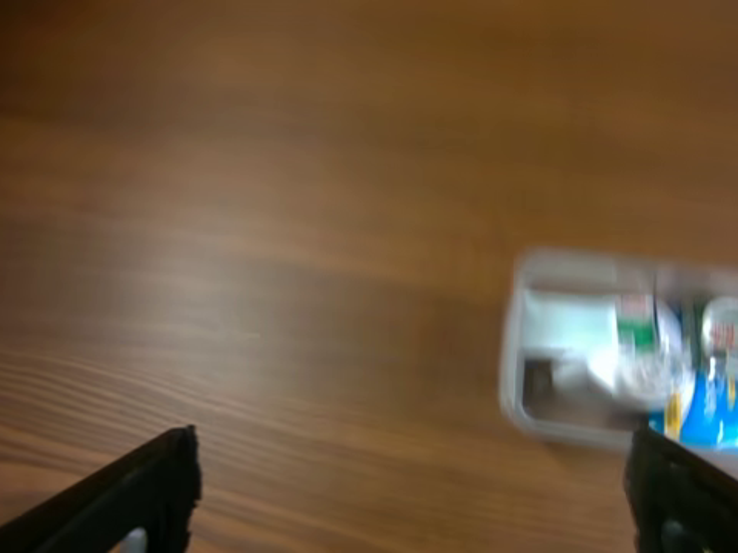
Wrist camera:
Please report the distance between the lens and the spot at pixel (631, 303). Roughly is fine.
Its depth is about 16 in.
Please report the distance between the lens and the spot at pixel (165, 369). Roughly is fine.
Its depth is about 18 in.
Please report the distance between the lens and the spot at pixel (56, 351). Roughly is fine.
Its depth is about 18 in.
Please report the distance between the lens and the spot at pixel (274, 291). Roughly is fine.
Its depth is about 19 in.
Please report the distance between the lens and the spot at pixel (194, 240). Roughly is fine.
Its depth is about 19 in.
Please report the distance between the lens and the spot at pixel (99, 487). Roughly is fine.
Its depth is about 3 in.
